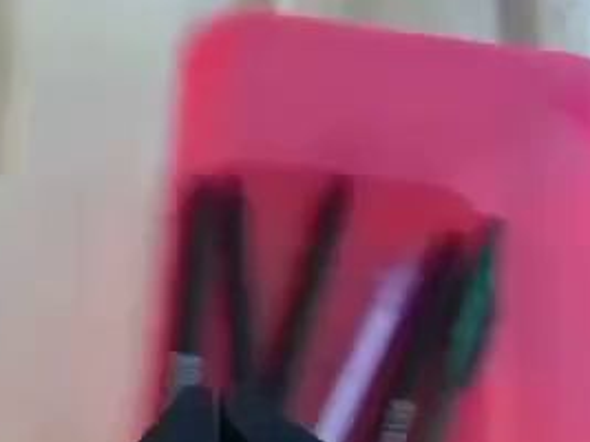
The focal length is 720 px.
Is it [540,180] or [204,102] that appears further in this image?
[540,180]

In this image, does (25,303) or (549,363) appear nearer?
(25,303)

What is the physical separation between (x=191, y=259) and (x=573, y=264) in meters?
0.134

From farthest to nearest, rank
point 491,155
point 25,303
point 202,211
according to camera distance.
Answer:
1. point 491,155
2. point 202,211
3. point 25,303

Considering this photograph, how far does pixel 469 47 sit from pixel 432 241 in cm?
7.4

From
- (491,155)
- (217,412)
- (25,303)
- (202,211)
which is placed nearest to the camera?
(217,412)

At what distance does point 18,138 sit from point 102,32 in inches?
2.04

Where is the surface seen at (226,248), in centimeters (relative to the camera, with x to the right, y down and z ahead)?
(-2.3, 0.9, 23.7)

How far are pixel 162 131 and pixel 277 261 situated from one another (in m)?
0.061

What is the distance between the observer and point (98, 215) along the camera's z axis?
234 mm

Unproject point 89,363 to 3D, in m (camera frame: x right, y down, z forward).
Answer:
(-0.064, 0.045, 0.216)

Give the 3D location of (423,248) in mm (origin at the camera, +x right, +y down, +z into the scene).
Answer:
(41, 10, 254)

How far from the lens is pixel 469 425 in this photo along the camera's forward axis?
239mm

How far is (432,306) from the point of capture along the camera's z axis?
9.56 inches

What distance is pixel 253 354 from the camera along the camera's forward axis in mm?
226

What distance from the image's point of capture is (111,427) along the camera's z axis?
21.0 centimetres

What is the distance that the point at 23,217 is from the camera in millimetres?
227

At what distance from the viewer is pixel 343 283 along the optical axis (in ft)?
0.796

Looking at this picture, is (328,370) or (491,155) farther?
(491,155)

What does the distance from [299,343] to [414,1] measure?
0.146 m

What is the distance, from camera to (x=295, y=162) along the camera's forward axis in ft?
0.833

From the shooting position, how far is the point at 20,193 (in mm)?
230

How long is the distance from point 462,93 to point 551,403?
11.0 centimetres
